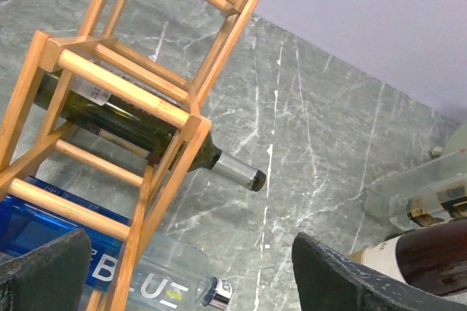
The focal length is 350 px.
**The brown bottle located at x=462, y=267 right or left of gripper?**
Right

**Imagine sliding the brown bottle located at x=462, y=267 to where the green bottle located at x=109, y=116 is: how far left/right, up/down and forward/back does it go, by the camera's axes?**
Left: 32.6 centimeters, up: 14.6 centimeters, forward: 7.3 centimeters

